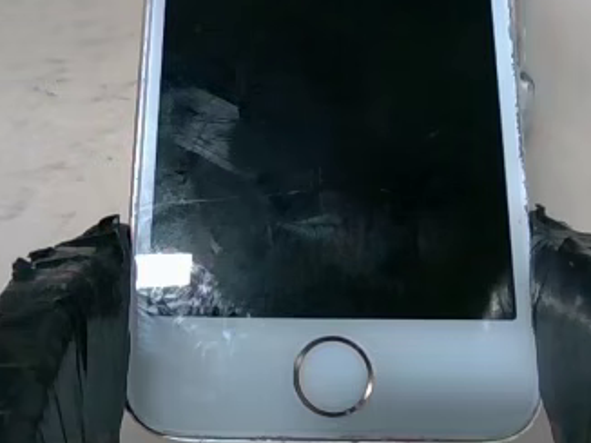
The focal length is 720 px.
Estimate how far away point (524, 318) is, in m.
0.094
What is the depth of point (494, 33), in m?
0.106
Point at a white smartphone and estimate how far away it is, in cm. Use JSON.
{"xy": [330, 187], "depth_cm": 10.0}
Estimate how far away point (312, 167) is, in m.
0.101
